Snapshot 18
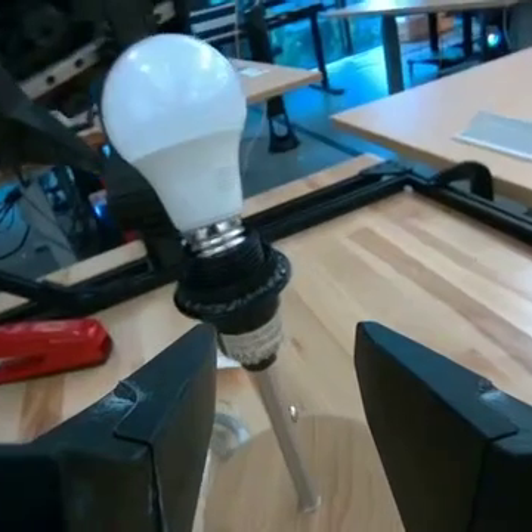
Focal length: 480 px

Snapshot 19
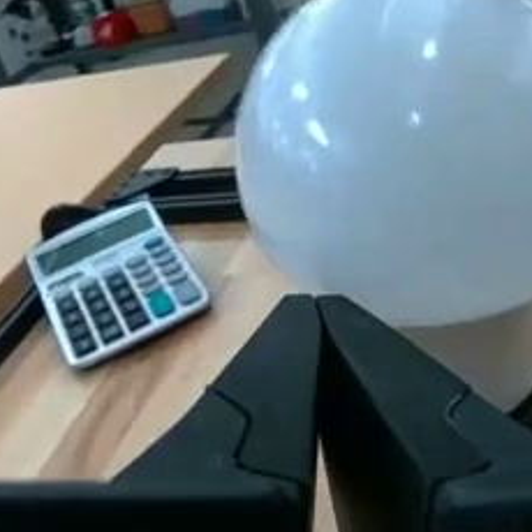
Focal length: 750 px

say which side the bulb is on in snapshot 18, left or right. Left
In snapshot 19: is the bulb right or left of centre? Right
